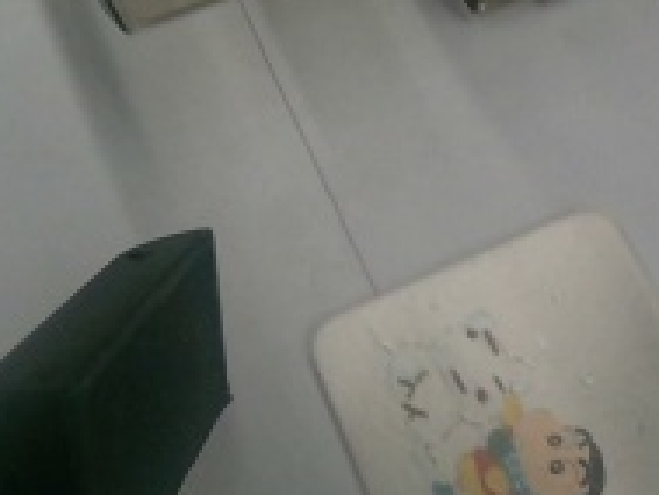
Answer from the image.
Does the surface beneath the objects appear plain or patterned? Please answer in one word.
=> Plain
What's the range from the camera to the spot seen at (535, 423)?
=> It's roughly 0.124 meters from the lens.
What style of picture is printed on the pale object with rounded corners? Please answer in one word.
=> Cartoon
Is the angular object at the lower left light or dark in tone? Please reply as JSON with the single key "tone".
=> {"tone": "dark"}
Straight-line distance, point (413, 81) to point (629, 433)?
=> About 0.076 meters.
